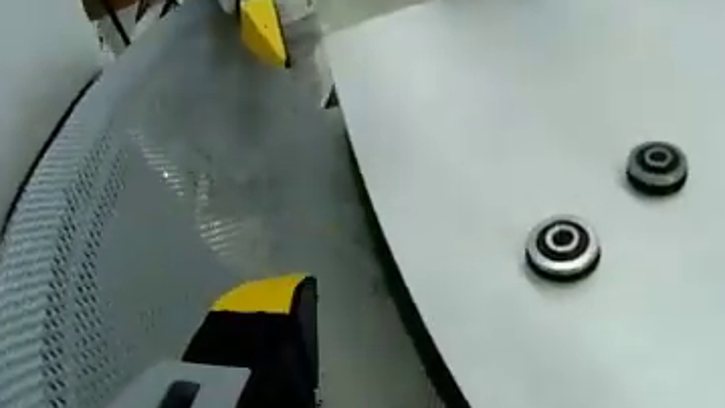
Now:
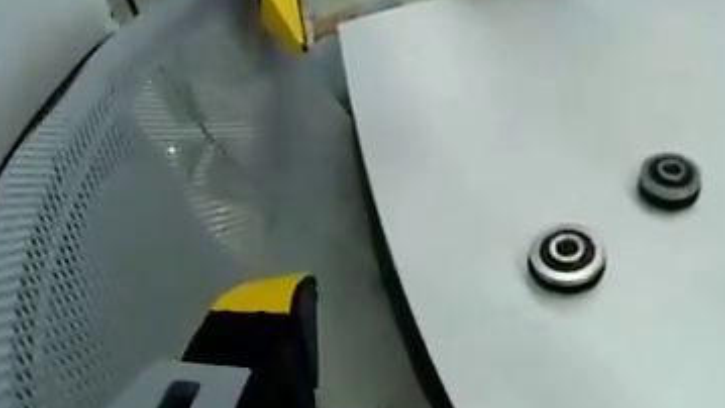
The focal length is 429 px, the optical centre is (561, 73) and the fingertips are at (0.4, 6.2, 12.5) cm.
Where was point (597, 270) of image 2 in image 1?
[592, 258]
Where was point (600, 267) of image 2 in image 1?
[595, 255]
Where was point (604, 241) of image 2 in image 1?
[598, 230]
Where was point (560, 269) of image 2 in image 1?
[556, 259]
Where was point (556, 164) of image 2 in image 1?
[546, 158]
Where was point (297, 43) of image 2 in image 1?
[280, 60]
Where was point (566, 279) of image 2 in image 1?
[563, 269]
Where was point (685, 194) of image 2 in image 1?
[673, 180]
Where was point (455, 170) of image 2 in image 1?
[448, 169]
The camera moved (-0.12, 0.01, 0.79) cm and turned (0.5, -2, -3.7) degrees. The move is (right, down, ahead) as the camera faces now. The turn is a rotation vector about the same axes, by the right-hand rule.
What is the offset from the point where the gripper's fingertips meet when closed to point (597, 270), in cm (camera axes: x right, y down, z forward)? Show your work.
Same point in image 1: (592, 258)
Lens distortion: too large to triangulate
Depth ≈ 21.3 cm
Right of the camera ≈ 1.9 cm
Down from the camera ≈ 10.6 cm
Offset = (right, down, depth) - fingertips = (1.9, 10.6, 21.3) - (0.4, 6.2, 12.5) = (1.5, 4.4, 8.8) cm
If I closed now, would that point be between the fingertips? no
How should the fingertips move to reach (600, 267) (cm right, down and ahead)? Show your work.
Same point in image 1: (595, 255)
Lens distortion: too large to triangulate
Depth ≈ 21.6 cm
Right of the camera ≈ 2.1 cm
Down from the camera ≈ 10.6 cm
Offset = (right, down, depth) - fingertips = (2.1, 10.6, 21.6) - (0.4, 6.2, 12.5) = (1.7, 4.4, 9.1) cm
If I closed now, would that point be between the fingertips? no
